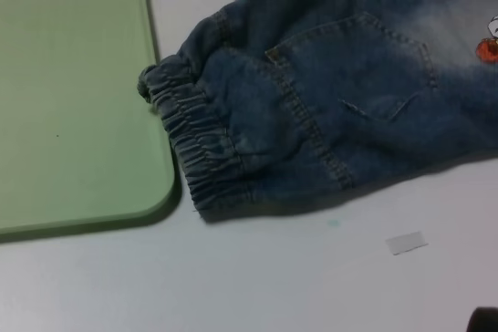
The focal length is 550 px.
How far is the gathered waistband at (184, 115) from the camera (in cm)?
42.9
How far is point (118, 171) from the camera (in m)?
0.417
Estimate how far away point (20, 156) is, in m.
0.420
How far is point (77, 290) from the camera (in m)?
0.374
